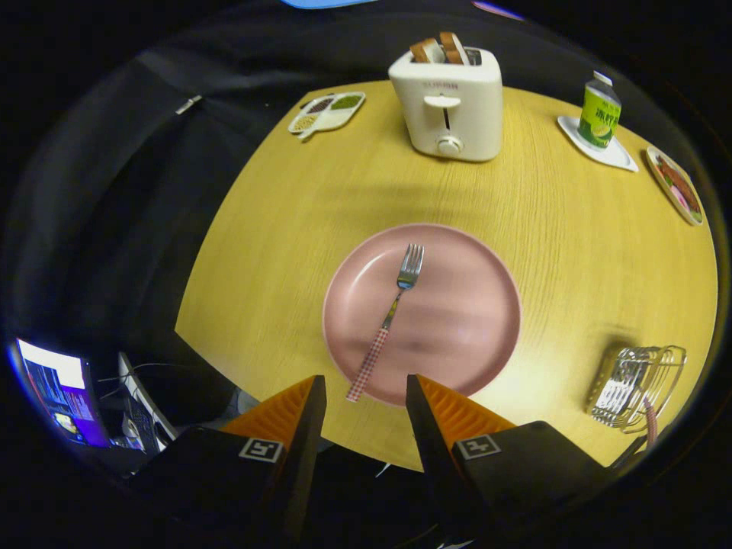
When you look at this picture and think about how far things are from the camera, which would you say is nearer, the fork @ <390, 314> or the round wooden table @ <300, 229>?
The fork.

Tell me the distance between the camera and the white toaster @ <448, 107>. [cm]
Approx. 18.6cm.

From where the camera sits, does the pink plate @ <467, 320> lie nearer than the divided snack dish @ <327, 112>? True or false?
True.

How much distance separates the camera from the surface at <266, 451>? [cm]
Approx. 5.7cm.

